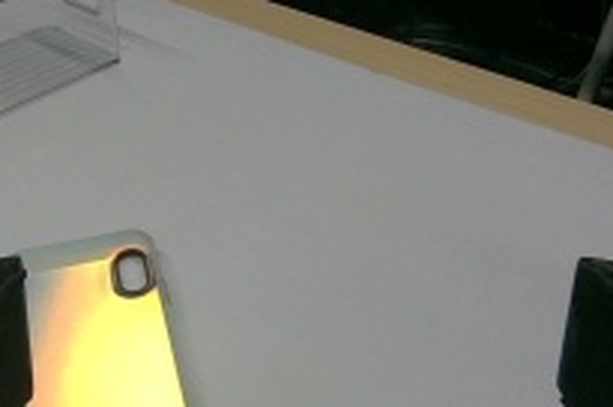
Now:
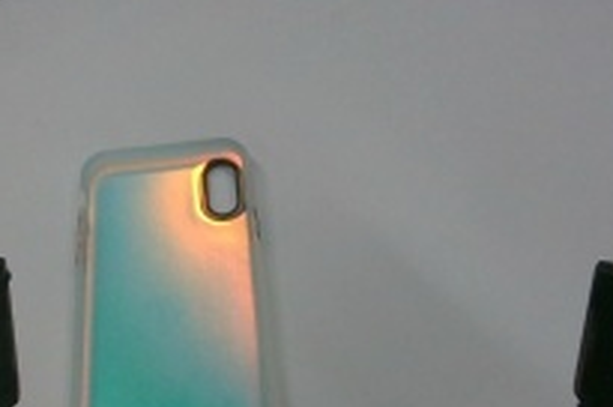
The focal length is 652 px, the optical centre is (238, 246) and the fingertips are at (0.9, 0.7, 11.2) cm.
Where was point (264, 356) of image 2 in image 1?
[187, 396]
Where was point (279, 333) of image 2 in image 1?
[197, 383]
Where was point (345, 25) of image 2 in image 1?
[227, 151]
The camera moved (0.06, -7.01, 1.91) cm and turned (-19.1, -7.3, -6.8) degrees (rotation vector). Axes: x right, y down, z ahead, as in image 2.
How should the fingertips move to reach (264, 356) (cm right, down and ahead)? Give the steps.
Match in image 1: (187, 396)
Lens distortion: small
With the camera's turn undone = (187, 396) rotated by (19.1, 7.3, 6.8) degrees = (267, 174)
Disparity in y = 174 - 356 = -182 px
Pixels from centre = 174 - 246 = -72 px
Depth = (focal length * move down - pixels from centre * move ahead) / disparity = (652 * (-7.01) - (-72) * 1.91) / (-182) = (-4570.52 - (-137.52)) / (-182) = -4433 / (-182) = 24.4 cm
Right of the camera = (x - centre x) * depth / focal length = (264 - 238) * 24.4 / 652 = 1.0 cm
Down from the camera = (y - centre y) * depth / focal length = (356 - 246) * 24.4 / 652 = 4.1 cm
Offset = (right, down, depth) - fingertips = (1.0, 4.1, 24.4) - (0.9, 0.7, 11.2) = (0.1, 3.4, 13.2) cm
Would closing now pinch that exact spot? no
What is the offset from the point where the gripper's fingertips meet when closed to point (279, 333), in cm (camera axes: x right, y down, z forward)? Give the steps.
Match in image 1: (197, 383)
Lens distortion: small
With the camera's turn undone = (197, 383) rotated by (19.1, 7.3, 6.8) degrees = (278, 163)
Disparity in y = 163 - 333 = -170 px
Pixels from centre = 163 - 246 = -83 px
Depth = (focal length * move down - pixels from centre * move ahead) / disparity = (652 * (-7.01) - (-83) * 1.91) / (-170) = (-4570.52 - (-158.53)) / (-170) = -4411.99 / (-170) = 26.0 cm
Right of the camera = (x - centre x) * depth / focal length = (279 - 238) * 26.0 / 652 = 1.6 cm
Down from the camera = (y - centre y) * depth / focal length = (333 - 246) * 26.0 / 652 = 3.5 cm
Offset = (right, down, depth) - fingertips = (1.6, 3.5, 26.0) - (0.9, 0.7, 11.2) = (0.7, 2.8, 14.8) cm
Would closing now pinch that exact spot? no
